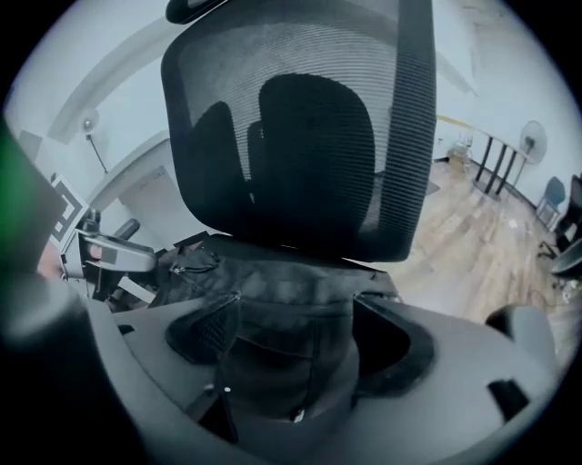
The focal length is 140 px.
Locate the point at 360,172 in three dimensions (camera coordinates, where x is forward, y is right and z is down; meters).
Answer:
(0.142, 0.078, -0.066)

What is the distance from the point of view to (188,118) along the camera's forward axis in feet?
0.55

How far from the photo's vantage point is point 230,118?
0.15 meters

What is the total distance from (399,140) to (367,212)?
9.5 centimetres

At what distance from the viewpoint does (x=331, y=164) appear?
5.85 inches

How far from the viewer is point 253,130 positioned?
0.501ft

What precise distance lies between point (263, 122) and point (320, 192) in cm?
11.6

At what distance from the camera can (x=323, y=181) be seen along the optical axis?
0.16 meters

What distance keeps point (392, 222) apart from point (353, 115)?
13.9cm

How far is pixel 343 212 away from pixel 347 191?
0.100 ft

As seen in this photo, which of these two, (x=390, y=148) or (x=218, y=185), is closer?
(x=390, y=148)

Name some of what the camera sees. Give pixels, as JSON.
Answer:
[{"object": "thin strap", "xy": [313, 369]}]

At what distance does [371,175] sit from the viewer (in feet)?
0.46

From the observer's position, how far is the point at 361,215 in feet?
0.57

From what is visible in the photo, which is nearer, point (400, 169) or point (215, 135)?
point (400, 169)

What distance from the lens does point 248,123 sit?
5.87 inches

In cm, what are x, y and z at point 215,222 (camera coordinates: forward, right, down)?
(30.2, -18.3, -1.8)

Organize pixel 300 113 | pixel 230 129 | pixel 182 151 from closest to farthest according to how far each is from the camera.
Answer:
pixel 300 113 < pixel 230 129 < pixel 182 151
